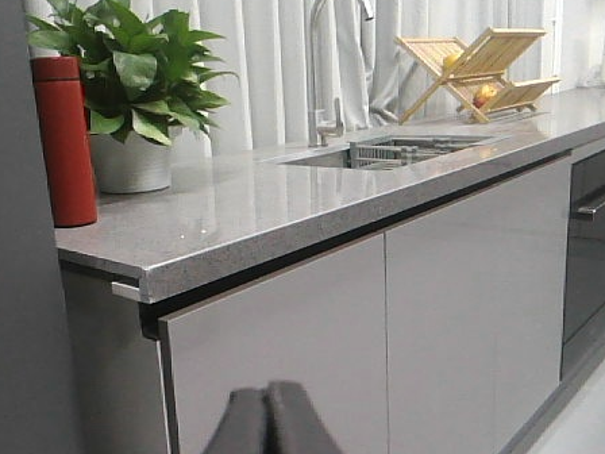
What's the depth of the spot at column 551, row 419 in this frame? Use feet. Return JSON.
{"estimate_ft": 6.5}

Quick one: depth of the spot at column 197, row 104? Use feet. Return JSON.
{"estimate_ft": 4.0}

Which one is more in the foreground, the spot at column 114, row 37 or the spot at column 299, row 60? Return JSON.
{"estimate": "spot at column 114, row 37"}

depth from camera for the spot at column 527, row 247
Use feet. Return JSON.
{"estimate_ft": 5.3}

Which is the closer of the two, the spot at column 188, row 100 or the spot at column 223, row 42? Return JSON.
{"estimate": "spot at column 188, row 100"}

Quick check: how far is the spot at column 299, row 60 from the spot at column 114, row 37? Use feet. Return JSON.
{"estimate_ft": 2.8}

